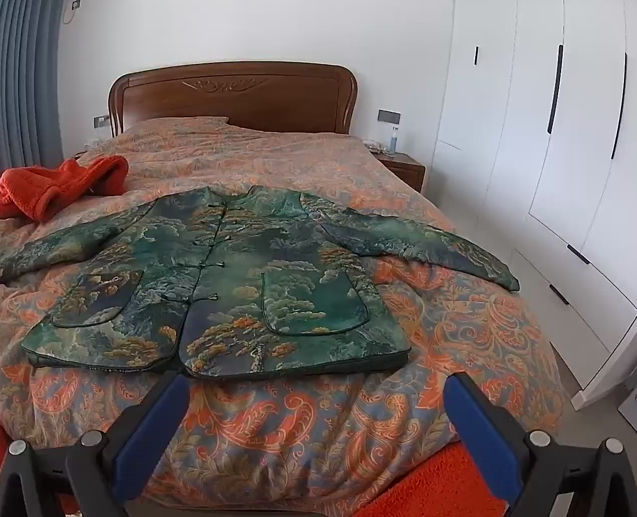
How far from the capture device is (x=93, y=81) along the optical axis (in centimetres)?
160.2

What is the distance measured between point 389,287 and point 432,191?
6.897 feet

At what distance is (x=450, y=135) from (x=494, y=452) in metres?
2.41

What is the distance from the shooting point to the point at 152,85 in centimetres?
167.0

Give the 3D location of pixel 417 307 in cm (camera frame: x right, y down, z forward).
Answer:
(16.0, 7.8, 47.4)

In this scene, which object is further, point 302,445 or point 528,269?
point 528,269

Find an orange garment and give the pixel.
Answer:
(54, 184)

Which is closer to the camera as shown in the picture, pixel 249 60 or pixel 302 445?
pixel 302 445

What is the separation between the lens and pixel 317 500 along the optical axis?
0.929 ft

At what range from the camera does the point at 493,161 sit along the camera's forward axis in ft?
5.21

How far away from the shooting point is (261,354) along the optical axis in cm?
33.0

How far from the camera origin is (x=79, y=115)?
5.626 feet

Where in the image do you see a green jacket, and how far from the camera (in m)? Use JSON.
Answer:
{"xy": [220, 285], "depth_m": 0.434}

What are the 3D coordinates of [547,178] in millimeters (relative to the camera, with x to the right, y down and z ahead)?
(1112, -408, 1161)

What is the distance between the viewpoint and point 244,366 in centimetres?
31.6

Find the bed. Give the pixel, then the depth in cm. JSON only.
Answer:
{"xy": [346, 426], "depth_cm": 29.2}

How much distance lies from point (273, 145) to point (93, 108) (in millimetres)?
1651

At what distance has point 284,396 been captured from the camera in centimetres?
31.4

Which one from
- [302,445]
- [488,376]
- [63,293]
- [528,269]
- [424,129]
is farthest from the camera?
[424,129]

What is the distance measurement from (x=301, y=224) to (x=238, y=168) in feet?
1.96
